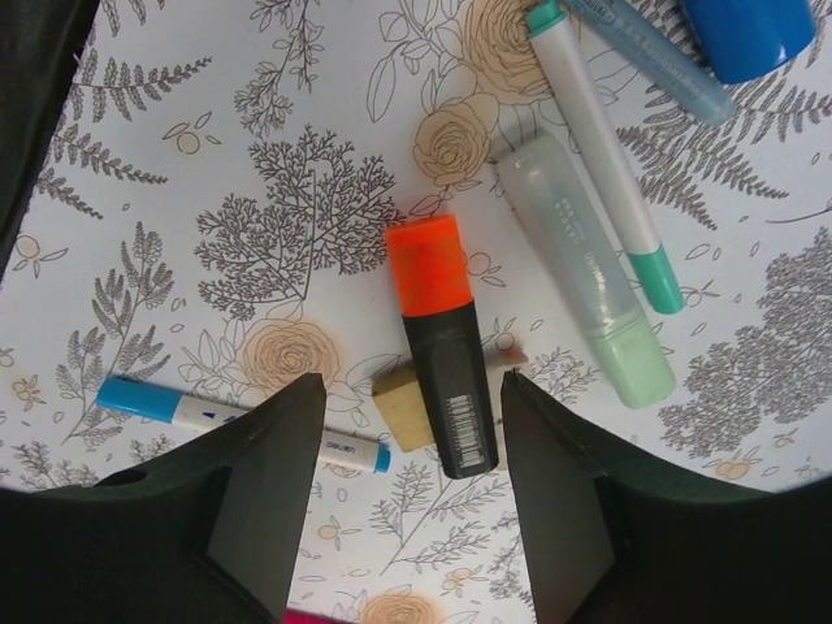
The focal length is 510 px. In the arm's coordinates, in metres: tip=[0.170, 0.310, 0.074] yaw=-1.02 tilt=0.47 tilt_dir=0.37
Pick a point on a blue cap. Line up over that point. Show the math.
Blue cap: pixel (134, 397)
Going straight down, the gripper lands at: (402, 324)
Offset right in the picture: about -0.108 m
Offset up in the picture: about -0.033 m
Picture right, in the arm's axes = (cos(yaw), sin(yaw)) = (cos(-1.02), sin(-1.02)) = (0.523, -0.852)
Picture up, in the arm's axes = (-sin(yaw), cos(yaw)) = (0.852, 0.523)
Move = offset right * picture right + offset up * picture up = -0.108 * (0.523, -0.852) + (-0.033) * (0.852, 0.523) = (-0.085, 0.075) m
Goal = tip + move = (0.170, 0.310) + (-0.085, 0.075) = (0.085, 0.385) m
Distance to move = sqrt((-0.085)^2 + 0.075^2) = 0.113 m
Lined up to begin with (within 0.02 m)? 0.113 >= 0.02, so no
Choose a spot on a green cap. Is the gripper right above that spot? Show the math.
Green cap: pixel (631, 356)
Going straight down, the gripper lands at: (402, 324)
Offset right in the picture: about 0.088 m
Offset up in the picture: about -0.017 m
Picture right, in the arm's axes = (cos(yaw), sin(yaw)) = (cos(-1.02), sin(-1.02)) = (0.523, -0.852)
Picture up, in the arm's axes = (-sin(yaw), cos(yaw)) = (0.852, 0.523)
Move = offset right * picture right + offset up * picture up = 0.088 * (0.523, -0.852) + (-0.017) * (0.852, 0.523) = (0.032, -0.084) m
Goal = tip + move = (0.170, 0.310) + (0.032, -0.084) = (0.202, 0.226) m
Distance to move = sqrt(0.032^2 + (-0.084)^2) = 0.090 m
Lined up (within 0.02 m)? 0.090 >= 0.02, so no
